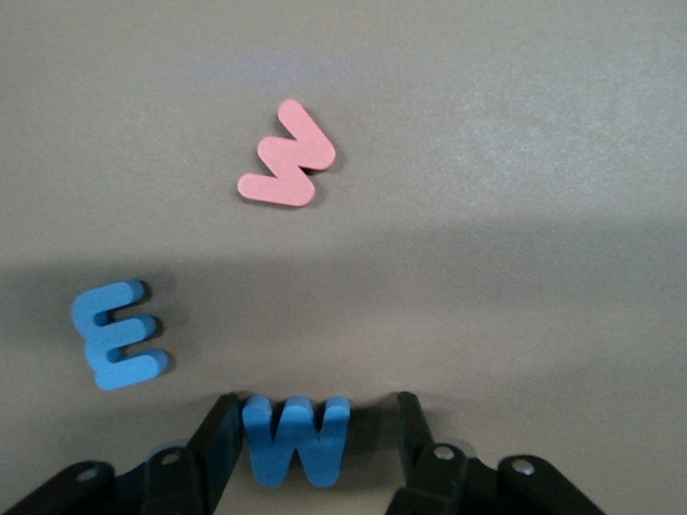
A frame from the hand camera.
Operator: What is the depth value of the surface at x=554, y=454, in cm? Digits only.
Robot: 15.6
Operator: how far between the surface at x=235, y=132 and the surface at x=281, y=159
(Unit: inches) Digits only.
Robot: 0.8
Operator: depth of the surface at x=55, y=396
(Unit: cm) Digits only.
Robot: 15.7
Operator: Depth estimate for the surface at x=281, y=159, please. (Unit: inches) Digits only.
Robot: 5.5
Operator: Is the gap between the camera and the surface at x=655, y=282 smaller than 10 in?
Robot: yes
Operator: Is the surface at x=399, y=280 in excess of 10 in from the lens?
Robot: no
